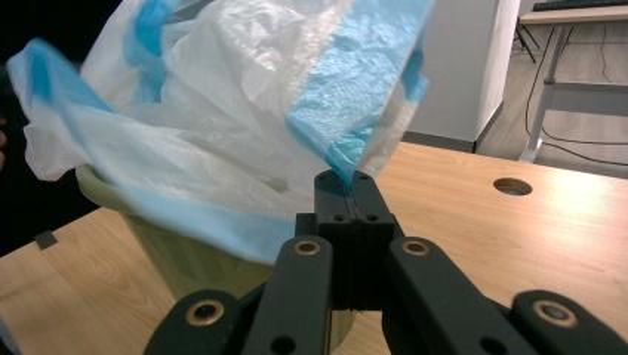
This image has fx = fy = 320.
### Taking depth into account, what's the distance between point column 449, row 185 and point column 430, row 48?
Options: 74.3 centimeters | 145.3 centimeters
145.3 centimeters

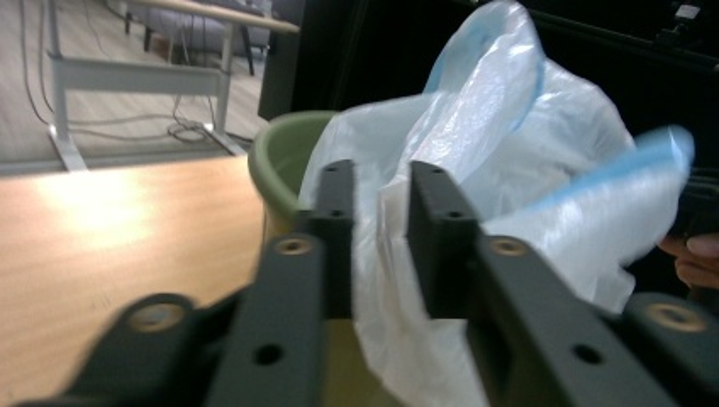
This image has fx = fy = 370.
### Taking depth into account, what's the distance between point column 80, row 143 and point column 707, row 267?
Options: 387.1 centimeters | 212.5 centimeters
212.5 centimeters

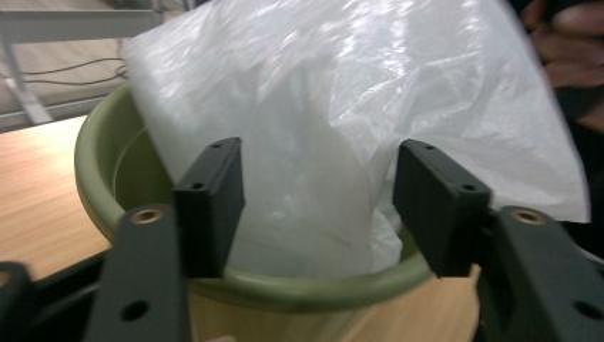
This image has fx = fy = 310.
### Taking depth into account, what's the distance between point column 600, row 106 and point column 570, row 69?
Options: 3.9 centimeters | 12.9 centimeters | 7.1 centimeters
3.9 centimeters

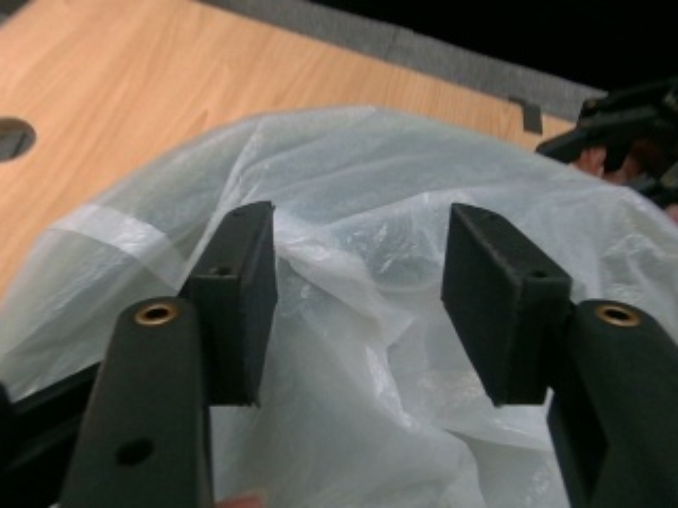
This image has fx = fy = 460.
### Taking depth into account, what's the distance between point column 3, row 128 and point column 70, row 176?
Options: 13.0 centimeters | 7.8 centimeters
7.8 centimeters

